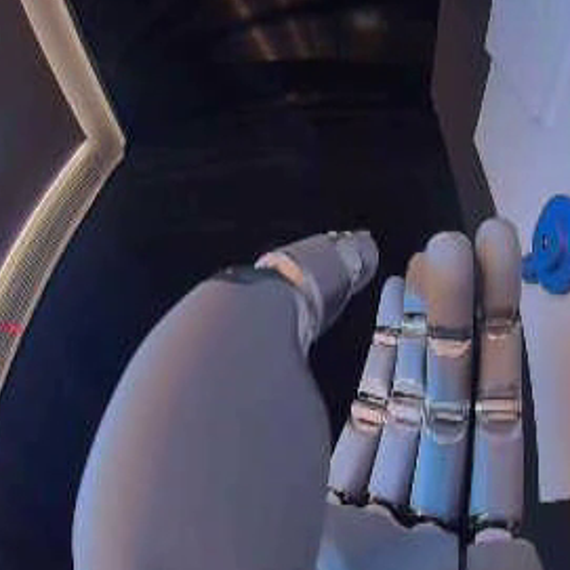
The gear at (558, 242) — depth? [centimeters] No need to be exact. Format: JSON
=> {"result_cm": 14}
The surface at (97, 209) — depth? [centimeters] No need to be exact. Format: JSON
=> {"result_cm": 123}
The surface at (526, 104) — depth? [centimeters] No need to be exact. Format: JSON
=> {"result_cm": 18}
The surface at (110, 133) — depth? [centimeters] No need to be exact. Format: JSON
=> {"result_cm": 135}
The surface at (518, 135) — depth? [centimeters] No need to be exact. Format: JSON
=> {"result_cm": 20}
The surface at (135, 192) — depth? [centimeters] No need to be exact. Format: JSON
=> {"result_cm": 120}
